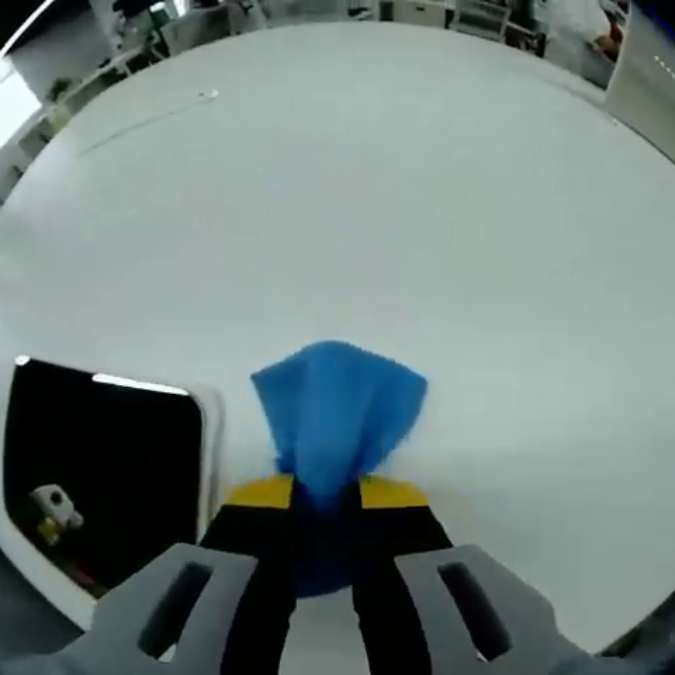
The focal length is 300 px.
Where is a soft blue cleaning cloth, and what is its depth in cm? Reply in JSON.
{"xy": [342, 404], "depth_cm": 10.1}
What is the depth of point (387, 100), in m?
0.217
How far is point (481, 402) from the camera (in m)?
0.124
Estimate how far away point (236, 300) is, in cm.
15.9
